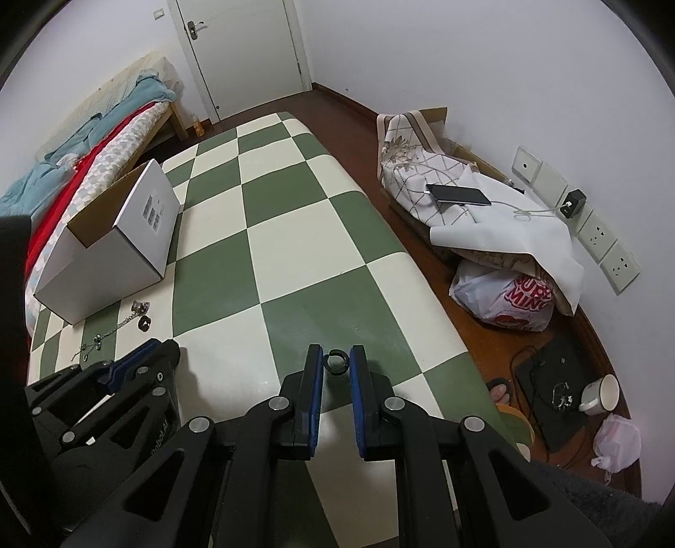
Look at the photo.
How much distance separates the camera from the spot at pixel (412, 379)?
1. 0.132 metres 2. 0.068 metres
1

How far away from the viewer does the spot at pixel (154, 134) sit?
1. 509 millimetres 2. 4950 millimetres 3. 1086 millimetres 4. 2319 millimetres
3

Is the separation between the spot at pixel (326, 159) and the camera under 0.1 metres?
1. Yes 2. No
2

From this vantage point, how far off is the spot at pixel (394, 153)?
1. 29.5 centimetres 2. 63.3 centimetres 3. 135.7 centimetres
2

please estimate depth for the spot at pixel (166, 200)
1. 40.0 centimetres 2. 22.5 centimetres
2

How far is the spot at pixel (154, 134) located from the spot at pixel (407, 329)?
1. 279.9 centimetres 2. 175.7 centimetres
2

